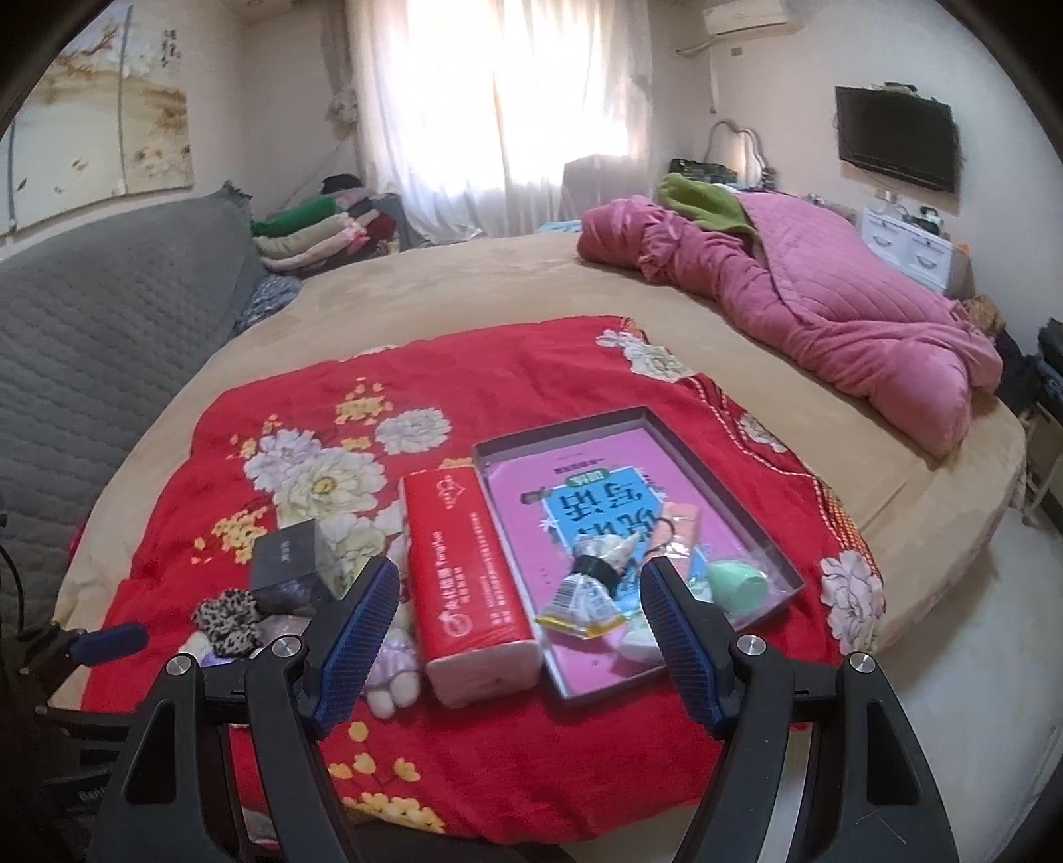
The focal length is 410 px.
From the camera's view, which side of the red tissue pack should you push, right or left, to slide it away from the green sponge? Right.
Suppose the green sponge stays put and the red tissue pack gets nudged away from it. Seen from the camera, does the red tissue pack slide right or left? Left.
